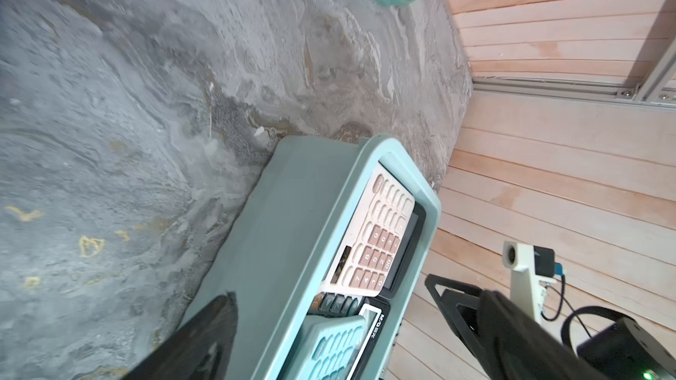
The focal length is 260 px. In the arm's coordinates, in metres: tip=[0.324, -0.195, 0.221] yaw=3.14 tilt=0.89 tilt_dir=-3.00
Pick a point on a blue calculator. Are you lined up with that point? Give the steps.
Blue calculator: pixel (322, 353)
Where the gripper would land if lowered vertically: (169, 164)
Error right in the picture ≈ 0.039 m
Error up in the picture ≈ -0.141 m
Picture right, in the arm's axes = (cos(yaw), sin(yaw)) = (cos(3.14), sin(3.14)) = (-1.000, 0.002)
Picture up, in the arm's axes = (-sin(yaw), cos(yaw)) = (-0.002, -1.000)
Move = error right × picture right + error up × picture up = 0.039 × (-1.000, 0.002) + (-0.141) × (-0.002, -1.000) = (-0.039, 0.141) m
Goal = tip + move = (0.324, -0.195) + (-0.039, 0.141) = (0.285, -0.054) m
Distance to move = √((-0.039)² + 0.141²) = 0.146 m
Lined up (within 0.02 m)? 0.146 ≥ 0.02, so no
